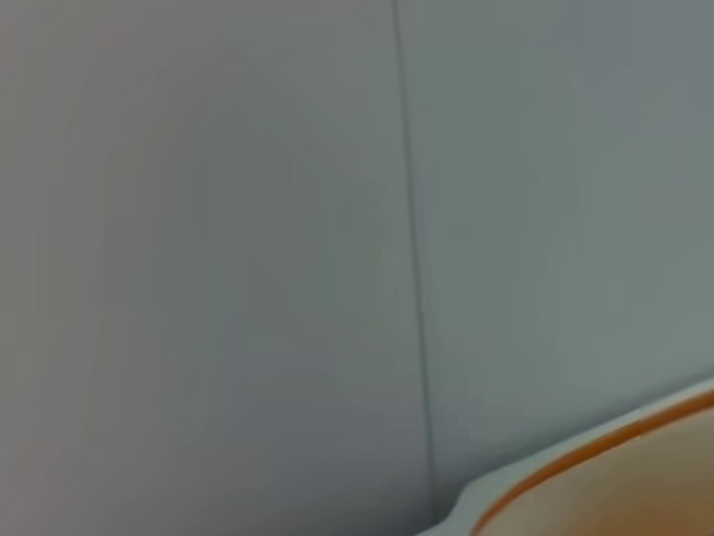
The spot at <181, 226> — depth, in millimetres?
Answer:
Looks like 462 mm.
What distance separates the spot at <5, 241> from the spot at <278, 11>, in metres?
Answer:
Approximately 0.147 m.
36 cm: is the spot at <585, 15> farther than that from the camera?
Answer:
yes
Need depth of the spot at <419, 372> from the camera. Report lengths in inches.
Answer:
I'd estimate 21.9 in.
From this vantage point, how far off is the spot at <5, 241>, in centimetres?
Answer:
Its depth is about 41.4 cm.
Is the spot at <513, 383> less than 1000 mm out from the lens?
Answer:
yes
